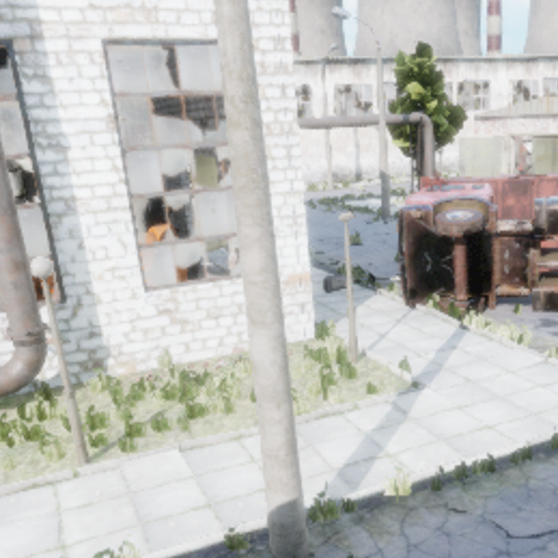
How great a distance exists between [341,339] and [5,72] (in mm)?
21016

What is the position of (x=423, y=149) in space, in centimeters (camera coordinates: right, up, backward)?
(909, 775, -4312)

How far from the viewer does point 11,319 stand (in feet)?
46.6

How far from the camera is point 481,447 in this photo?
1083cm

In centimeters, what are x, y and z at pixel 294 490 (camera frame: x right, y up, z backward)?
(20, -257, -812)

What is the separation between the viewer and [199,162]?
28.8 metres

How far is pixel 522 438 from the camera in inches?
432

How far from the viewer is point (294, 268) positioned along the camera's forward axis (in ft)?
56.5

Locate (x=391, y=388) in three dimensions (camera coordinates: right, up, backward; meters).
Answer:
(2.32, -2.28, -13.78)

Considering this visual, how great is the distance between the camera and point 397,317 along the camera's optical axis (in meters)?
18.9

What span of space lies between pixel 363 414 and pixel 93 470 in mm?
4762

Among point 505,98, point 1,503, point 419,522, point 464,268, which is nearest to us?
point 419,522

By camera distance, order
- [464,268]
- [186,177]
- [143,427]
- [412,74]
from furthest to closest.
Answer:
1. [412,74]
2. [186,177]
3. [464,268]
4. [143,427]

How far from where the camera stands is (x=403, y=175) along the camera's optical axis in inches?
2476

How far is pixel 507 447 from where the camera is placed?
1042cm

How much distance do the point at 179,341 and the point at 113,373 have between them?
164 cm

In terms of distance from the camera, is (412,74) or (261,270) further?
(412,74)

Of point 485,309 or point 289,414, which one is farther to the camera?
point 485,309

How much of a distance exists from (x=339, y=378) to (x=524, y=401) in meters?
4.04

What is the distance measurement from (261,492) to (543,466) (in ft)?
14.4

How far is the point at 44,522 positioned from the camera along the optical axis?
10.0 meters

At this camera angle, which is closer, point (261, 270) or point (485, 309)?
point (261, 270)

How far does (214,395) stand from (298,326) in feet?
14.0
